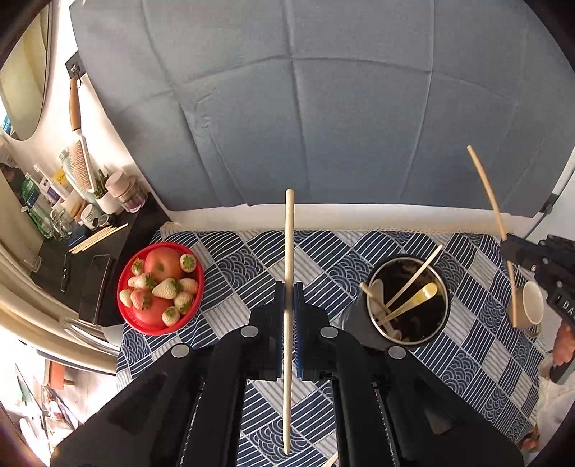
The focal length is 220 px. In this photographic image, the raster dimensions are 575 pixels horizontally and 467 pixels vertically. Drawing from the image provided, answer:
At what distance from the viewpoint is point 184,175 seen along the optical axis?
0.434 metres

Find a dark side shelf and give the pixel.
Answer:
(72,258)

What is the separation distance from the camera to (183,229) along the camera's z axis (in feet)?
1.703

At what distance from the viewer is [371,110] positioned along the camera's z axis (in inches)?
11.21

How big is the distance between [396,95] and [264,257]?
14.56 inches

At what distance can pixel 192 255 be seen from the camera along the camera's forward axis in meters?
0.358

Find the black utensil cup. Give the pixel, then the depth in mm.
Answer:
[426, 318], 224 mm

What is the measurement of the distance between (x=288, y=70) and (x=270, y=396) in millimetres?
485

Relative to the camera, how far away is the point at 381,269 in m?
0.224

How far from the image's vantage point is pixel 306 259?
415 mm

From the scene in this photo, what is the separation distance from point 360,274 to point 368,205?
167mm

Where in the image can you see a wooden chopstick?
[289, 244]

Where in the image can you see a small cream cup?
(531, 303)

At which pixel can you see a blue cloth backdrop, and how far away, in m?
(323, 125), 0.319 m

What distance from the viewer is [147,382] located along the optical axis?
4.9cm

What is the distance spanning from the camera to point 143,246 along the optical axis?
46.2 cm

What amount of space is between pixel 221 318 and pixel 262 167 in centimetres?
28.8

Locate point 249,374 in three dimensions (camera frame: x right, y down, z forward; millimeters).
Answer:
(-13, 50, 67)

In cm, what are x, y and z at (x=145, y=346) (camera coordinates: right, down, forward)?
(-28.3, 22.4, 33.3)

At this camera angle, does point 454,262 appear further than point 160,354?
Yes

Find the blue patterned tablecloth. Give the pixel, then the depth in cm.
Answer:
(251,266), 41.9 cm

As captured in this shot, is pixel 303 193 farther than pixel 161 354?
Yes

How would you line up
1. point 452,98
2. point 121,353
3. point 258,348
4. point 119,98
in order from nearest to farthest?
1. point 258,348
2. point 452,98
3. point 119,98
4. point 121,353
